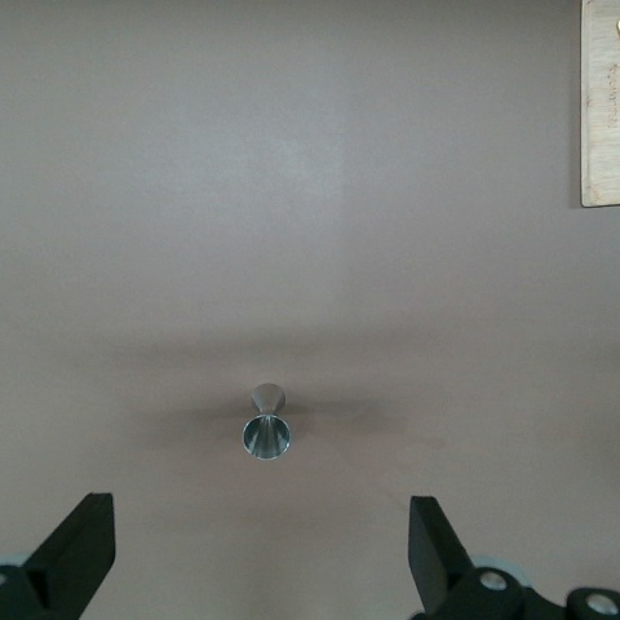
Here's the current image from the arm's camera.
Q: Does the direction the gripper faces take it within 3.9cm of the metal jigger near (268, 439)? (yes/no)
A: No.
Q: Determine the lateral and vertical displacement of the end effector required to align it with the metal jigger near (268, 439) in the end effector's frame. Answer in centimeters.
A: Left: 1.9cm and down: 9.5cm.
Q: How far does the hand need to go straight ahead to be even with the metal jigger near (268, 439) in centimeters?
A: 34.0cm.
